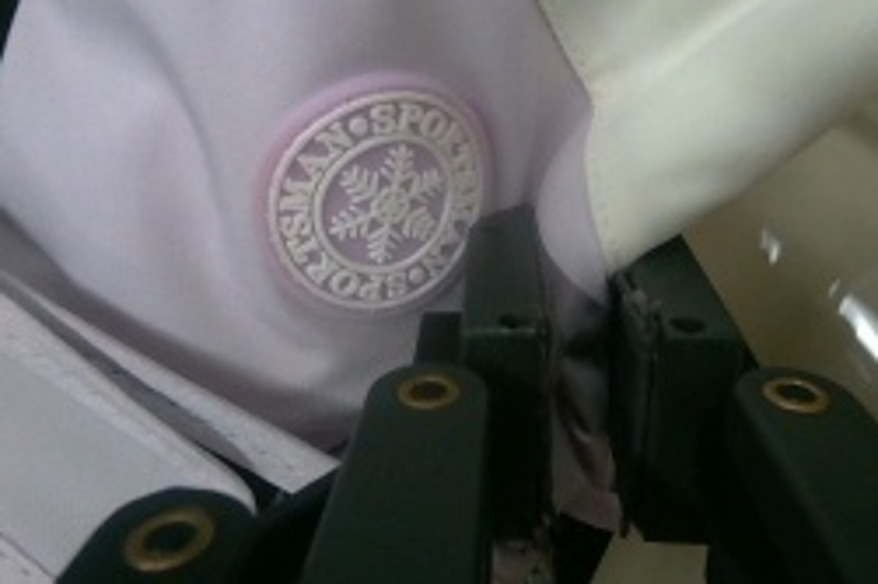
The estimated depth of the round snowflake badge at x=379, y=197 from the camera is 9 cm.
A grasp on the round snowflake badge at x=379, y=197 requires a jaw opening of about 2 cm.
